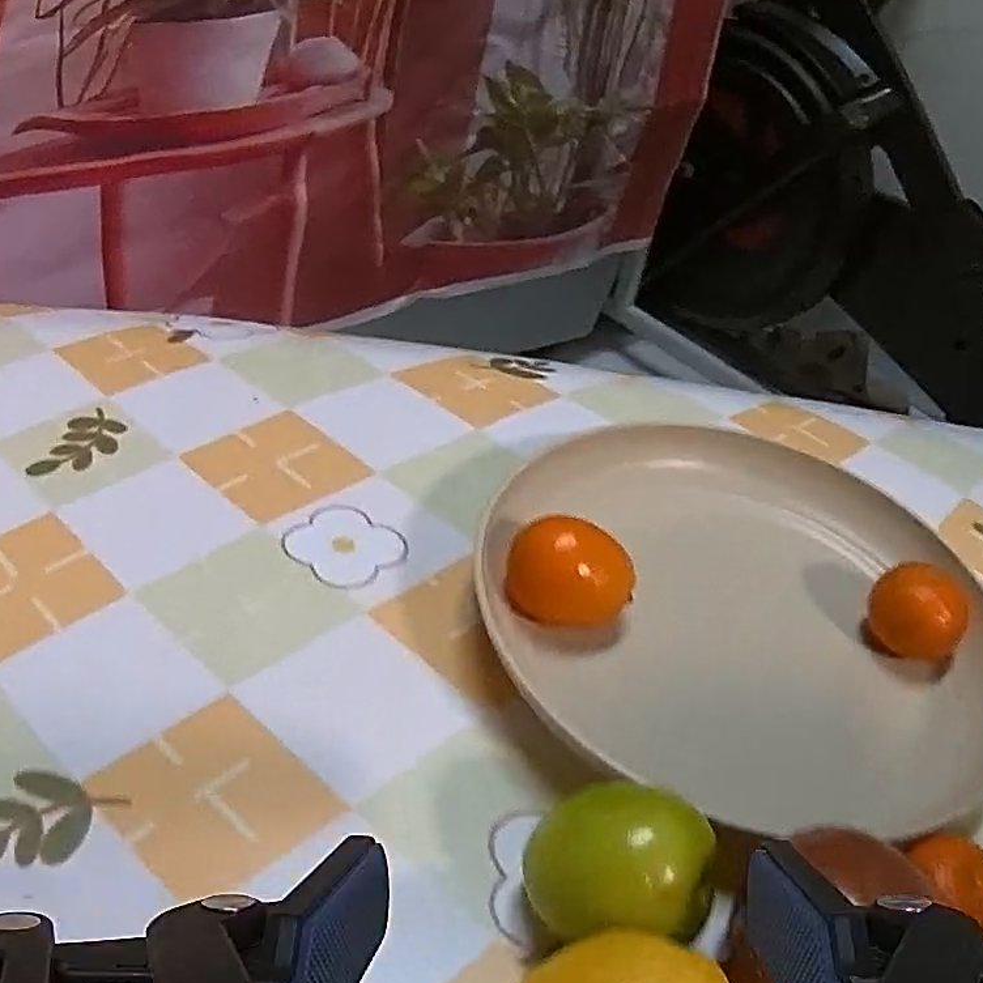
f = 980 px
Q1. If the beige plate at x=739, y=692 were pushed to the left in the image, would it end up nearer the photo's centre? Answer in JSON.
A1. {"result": "yes"}

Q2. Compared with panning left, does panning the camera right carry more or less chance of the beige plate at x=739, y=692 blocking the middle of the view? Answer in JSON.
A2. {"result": "more"}

